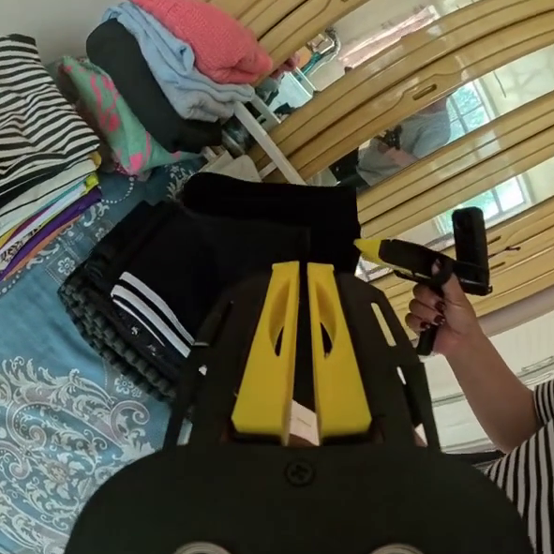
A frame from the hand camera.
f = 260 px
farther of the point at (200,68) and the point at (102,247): The point at (200,68).
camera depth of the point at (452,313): 250 millimetres.
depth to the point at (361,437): 60 millimetres.
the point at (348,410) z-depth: 65 millimetres.
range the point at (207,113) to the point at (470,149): 837 millimetres.
